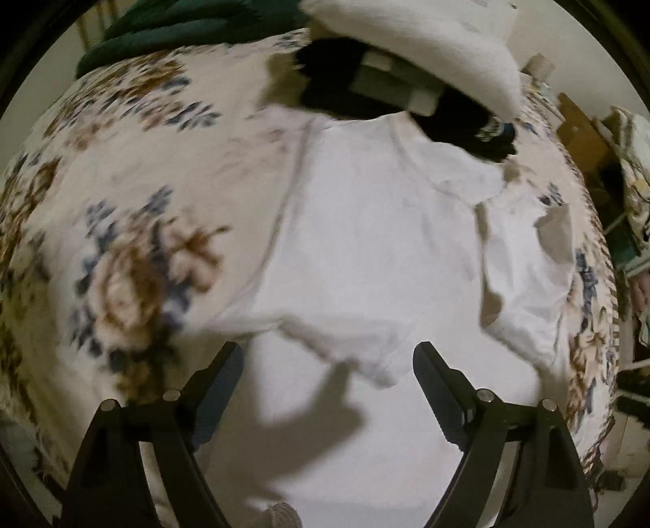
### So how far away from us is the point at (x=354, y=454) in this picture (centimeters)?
16.2 cm or so.

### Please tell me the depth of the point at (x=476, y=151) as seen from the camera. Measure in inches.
10.2 in from the camera.

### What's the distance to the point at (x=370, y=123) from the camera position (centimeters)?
Depth: 25.0 cm.

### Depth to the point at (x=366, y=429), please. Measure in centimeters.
Somewhere near 17.1 cm.

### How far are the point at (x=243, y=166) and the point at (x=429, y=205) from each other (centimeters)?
I'd say 20.6 cm.

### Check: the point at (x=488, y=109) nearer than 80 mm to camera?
nope

